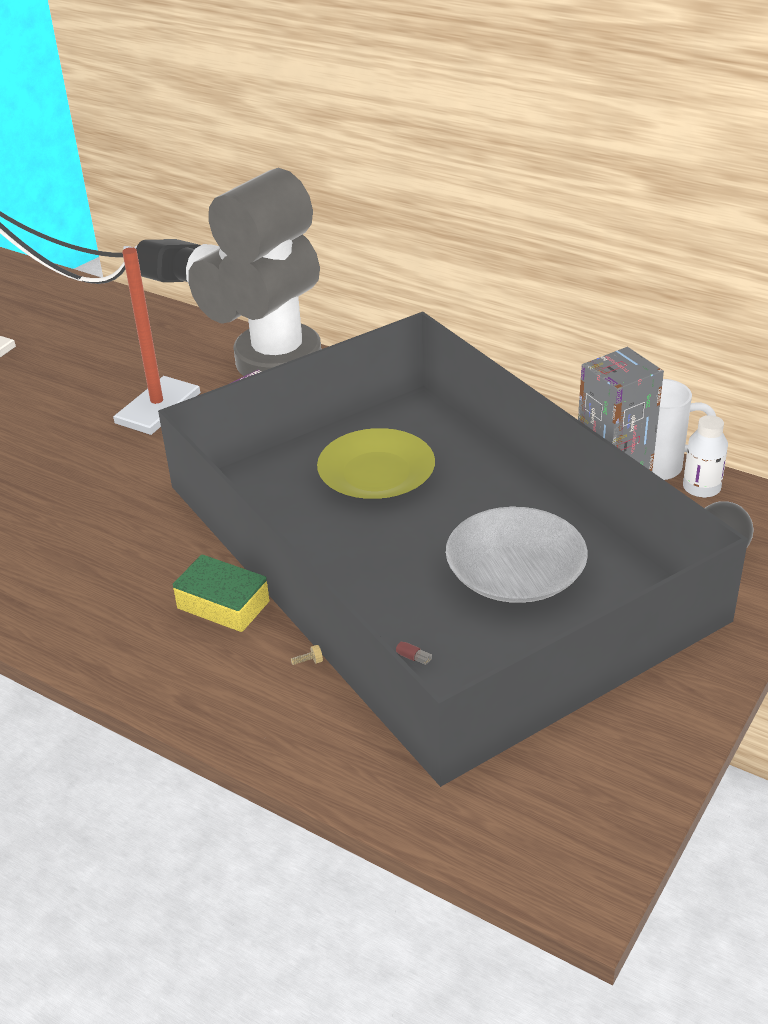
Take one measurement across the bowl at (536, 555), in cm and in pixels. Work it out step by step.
True span ≈ 16.2 cm
Opposite edges: (446, 555), (587, 555)
Span in pixels = 587 − 446 = 141 px
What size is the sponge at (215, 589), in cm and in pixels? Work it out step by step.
True span ≈ 10.1 cm
Opposite edges: (180, 577), (262, 607)
Span in pixels = √((262 − 180)² + (607 − 577)²) = 87 px
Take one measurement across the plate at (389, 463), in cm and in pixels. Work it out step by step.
True span ≈ 15.1 cm
Opposite edges: (317, 463), (434, 463)
Span in pixels = 434 − 317 = 117 px
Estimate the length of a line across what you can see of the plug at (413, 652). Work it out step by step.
True span ≈ 3.9 cm
Opposite edges: (397, 646), (429, 659)
Span in pixels = √((429 − 397)² + (659 − 646)²) = 35 px
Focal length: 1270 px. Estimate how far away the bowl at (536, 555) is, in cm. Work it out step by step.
Depth = focal length × true span ÷ span in pixels = 1270 × 16.2 ÷ 141 = 145.9 cm
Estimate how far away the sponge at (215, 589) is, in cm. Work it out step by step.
Depth = focal length × true span ÷ span in pixels = 1270 × 10.1 ÷ 87 = 147.4 cm
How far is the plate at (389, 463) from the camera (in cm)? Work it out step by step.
Depth = focal length × true span ÷ span in pixels = 1270 × 15.1 ÷ 117 = 163.9 cm
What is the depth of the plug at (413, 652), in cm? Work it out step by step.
Depth = focal length × true span ÷ span in pixels = 1270 × 3.9 ÷ 35 = 141.5 cm
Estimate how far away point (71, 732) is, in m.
2.504
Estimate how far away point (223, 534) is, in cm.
153.8
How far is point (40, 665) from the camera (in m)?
1.404
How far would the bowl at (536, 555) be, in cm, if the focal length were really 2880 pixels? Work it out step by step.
Depth = focal length × true span ÷ span in pixels = 2880 × 16.2 ÷ 141 = 330.9 cm
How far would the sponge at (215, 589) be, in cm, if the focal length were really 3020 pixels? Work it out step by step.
Depth = focal length × true span ÷ span in pixels = 3020 × 10.1 ÷ 87 = 350.6 cm
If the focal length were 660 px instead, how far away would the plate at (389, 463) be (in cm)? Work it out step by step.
Depth = focal length × true span ÷ span in pixels = 660 × 15.1 ÷ 117 = 85.2 cm
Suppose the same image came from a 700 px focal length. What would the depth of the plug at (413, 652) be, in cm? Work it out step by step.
Depth = focal length × true span ÷ span in pixels = 700 × 3.9 ÷ 35 = 78.0 cm
